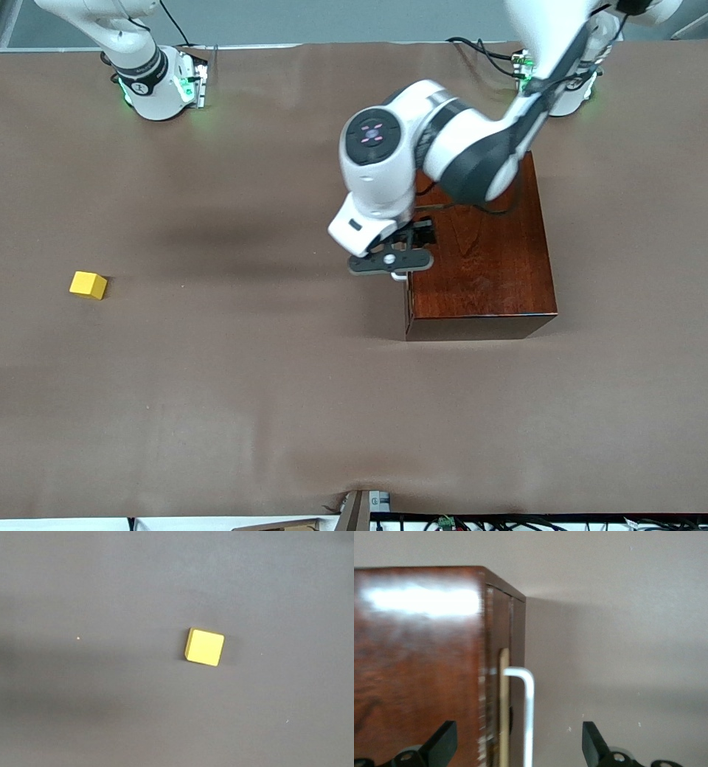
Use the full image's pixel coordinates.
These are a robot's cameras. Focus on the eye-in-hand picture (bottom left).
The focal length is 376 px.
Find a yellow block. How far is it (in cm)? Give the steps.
Location: (203, 647)
Edges: (186, 643), (220, 651)
Apparent span = sqrt((220 - 186)**2 + (651 - 643)**2) = 35 px
True span ~ 5.5 cm
Distance from the camera = focal length * true span / apparent span = 376 * 5.5 / 35 = 59.1 cm
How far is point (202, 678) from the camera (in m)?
0.64
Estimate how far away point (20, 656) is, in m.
0.64
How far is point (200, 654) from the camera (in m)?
0.59
